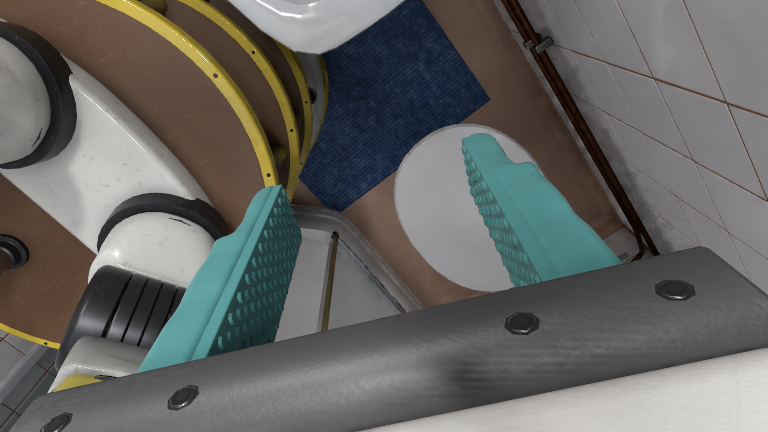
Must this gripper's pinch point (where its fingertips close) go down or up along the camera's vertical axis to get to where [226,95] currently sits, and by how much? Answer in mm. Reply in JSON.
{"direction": "up", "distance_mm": 146}

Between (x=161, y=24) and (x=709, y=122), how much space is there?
0.691 meters

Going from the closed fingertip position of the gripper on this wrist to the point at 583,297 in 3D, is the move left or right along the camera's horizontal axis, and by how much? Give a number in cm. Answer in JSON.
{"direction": "right", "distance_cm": 3.0}

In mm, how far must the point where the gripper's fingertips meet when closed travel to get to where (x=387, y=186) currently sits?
1481

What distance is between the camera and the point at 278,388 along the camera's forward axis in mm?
69

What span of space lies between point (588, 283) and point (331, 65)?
1498mm

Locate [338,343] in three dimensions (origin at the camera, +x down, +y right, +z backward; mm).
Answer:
(19, -7, -74)

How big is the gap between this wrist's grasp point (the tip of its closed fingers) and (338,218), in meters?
1.414

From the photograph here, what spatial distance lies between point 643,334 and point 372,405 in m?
0.035

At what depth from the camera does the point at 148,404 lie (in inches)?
2.86

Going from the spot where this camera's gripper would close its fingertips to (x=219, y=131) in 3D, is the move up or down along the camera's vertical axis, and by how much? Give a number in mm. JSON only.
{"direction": "up", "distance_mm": 103}

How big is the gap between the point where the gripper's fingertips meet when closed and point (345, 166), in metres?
1.451

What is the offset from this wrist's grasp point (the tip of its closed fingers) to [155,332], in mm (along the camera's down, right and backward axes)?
(130, -234, -318)

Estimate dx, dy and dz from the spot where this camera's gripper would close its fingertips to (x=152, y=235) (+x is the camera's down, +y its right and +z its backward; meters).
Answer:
(0.034, -0.281, -0.410)

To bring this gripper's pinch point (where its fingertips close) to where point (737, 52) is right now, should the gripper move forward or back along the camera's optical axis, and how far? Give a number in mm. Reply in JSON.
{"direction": "forward", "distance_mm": 284}

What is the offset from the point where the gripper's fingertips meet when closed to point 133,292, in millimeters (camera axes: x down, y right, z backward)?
(90, -261, -327)

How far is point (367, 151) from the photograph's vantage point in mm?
1603

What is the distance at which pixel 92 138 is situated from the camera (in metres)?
0.603

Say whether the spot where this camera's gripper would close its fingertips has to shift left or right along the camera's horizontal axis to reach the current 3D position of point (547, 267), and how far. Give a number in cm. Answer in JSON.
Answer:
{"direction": "right", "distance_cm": 3.4}

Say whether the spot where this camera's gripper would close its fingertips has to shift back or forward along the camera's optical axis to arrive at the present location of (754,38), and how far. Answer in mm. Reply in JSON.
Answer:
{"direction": "forward", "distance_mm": 249}
